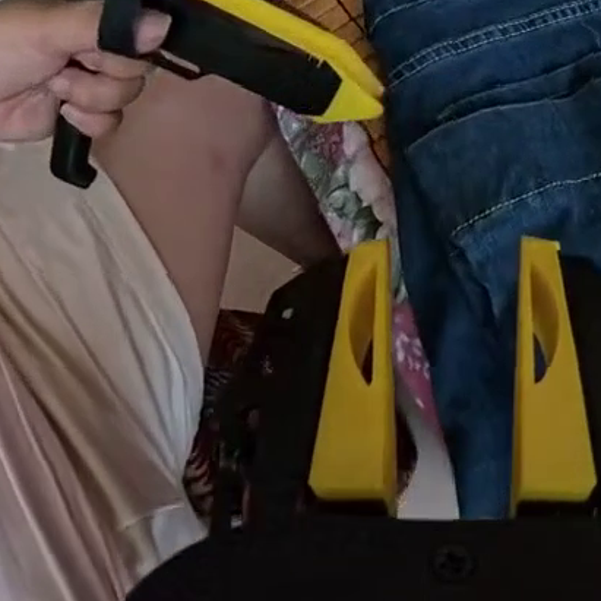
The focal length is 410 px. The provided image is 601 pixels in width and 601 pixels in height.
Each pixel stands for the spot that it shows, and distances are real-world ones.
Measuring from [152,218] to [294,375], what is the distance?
1.001 feet

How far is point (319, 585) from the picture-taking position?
1.97 inches

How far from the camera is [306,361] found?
8.8 centimetres

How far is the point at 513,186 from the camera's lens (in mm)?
188

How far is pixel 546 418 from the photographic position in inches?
2.44

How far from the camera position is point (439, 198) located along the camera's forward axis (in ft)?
0.69

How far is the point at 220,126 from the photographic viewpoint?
413mm

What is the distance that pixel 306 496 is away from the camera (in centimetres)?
6.8

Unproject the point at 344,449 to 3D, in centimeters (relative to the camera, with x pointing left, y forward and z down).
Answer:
(-0.6, 7.2, 2.6)

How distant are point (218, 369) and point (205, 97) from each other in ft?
0.98

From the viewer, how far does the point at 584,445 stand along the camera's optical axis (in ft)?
0.18

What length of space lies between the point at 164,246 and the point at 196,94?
16.3cm

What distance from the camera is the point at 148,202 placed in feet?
1.15

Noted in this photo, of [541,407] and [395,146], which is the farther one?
[395,146]

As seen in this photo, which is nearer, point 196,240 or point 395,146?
point 395,146

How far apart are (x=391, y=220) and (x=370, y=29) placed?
0.15 meters

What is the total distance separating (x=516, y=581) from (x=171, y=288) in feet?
1.10

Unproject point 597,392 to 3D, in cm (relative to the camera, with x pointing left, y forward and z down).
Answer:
(-5.3, 6.1, 1.9)

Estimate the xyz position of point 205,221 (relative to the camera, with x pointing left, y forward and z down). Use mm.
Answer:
(93, 396, -72)

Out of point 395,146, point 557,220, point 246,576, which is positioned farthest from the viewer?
point 395,146

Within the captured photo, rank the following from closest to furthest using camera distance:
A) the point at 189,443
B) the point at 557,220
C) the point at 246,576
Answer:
the point at 246,576
the point at 557,220
the point at 189,443

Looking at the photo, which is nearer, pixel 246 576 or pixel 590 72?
pixel 246 576

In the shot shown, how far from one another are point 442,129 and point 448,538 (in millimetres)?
220
